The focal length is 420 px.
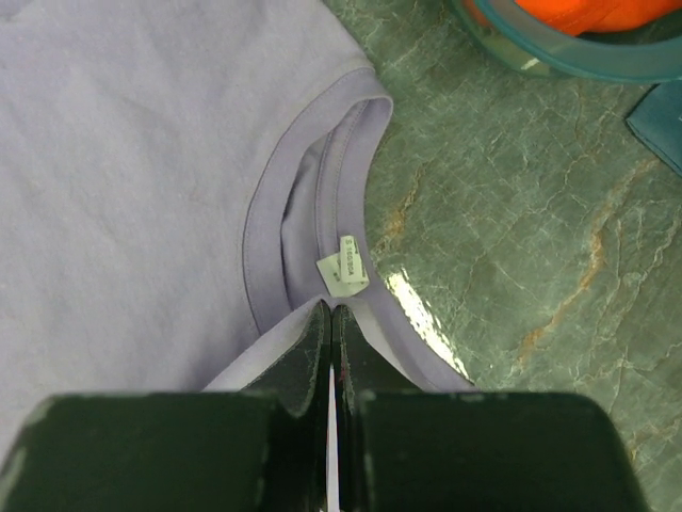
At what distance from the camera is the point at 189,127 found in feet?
0.727

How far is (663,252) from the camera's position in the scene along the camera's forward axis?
22.9 centimetres

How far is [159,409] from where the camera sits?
0.033 m

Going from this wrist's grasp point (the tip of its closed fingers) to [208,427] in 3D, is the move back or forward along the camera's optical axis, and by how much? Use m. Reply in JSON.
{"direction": "back", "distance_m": 0.117}

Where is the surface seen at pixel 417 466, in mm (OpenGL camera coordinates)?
(6, -15, -30)

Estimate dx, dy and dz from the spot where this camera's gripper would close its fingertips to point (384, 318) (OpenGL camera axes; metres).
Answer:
(0.026, -0.012, -0.076)

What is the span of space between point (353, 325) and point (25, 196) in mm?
207

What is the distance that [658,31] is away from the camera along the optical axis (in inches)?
8.68

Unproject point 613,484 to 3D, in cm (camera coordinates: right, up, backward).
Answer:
(2.0, -1.6, -3.0)

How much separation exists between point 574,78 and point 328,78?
0.134 meters

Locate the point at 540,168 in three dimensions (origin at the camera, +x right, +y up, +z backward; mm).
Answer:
(110, 49, -226)

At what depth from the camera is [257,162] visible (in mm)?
222

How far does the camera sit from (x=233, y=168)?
0.223m

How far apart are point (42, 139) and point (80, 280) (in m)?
0.078

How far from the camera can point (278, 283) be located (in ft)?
0.735

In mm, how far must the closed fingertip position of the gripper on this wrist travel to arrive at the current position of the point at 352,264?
66

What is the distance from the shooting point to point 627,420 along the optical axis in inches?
9.14

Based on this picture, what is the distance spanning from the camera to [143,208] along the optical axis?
0.731 ft

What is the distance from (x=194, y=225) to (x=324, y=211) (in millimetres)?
70

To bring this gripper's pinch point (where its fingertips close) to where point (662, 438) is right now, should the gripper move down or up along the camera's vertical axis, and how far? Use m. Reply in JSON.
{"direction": "down", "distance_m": 0.082}

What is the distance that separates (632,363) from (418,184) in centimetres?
15.7

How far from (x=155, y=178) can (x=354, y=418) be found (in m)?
0.215
